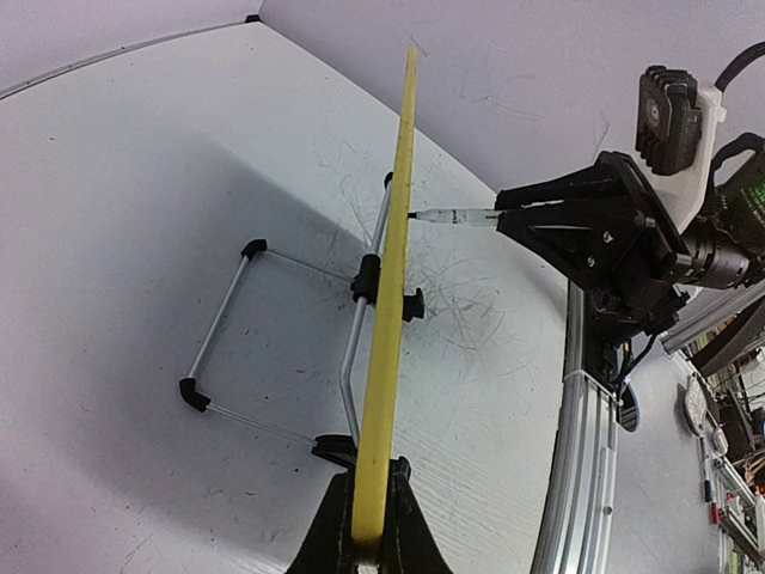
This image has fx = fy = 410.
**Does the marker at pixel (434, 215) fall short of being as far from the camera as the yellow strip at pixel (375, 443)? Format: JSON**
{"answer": "no"}

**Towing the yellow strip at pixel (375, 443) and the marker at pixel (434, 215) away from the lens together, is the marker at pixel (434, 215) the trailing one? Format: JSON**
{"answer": "no"}

